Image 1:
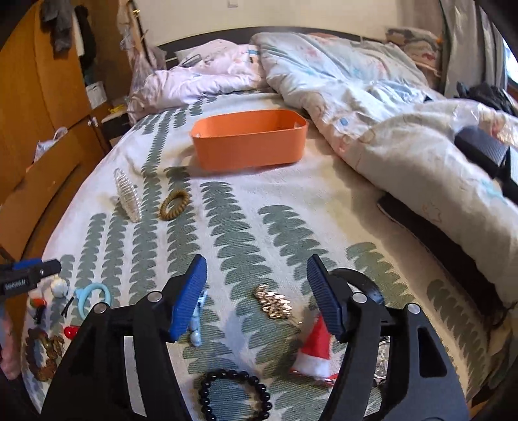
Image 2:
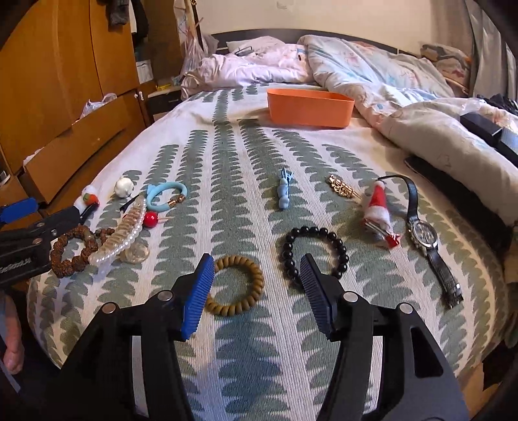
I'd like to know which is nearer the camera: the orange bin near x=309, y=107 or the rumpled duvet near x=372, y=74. The orange bin, I think.
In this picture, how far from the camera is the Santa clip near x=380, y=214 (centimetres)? Approximately 16.9 cm.
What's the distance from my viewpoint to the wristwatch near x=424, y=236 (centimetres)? Maybe 16.1 cm.
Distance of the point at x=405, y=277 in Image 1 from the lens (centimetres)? Roughly 17.3 cm.
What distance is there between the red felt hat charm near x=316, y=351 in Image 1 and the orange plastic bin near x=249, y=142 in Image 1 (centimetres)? Approximately 28.0 cm.
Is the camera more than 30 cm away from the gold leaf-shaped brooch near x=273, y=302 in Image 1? No
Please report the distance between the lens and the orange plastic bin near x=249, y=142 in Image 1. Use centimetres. About 29.7 cm.
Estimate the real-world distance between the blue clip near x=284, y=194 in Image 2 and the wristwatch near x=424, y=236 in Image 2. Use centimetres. I'd say 17.3 cm.
